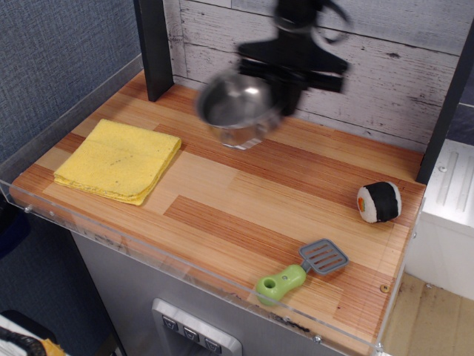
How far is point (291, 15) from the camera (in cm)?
35.7
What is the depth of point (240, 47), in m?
0.412
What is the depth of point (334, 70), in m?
0.396
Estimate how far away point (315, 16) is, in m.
0.365
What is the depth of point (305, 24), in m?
0.358
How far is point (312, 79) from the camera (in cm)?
41.4
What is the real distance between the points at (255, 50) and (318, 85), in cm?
6.6
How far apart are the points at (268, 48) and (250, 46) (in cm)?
1.6
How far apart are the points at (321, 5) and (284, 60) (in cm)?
6.4
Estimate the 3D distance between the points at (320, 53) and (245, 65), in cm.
7.0
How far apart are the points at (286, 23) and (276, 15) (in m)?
0.012
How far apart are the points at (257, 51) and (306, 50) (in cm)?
4.9
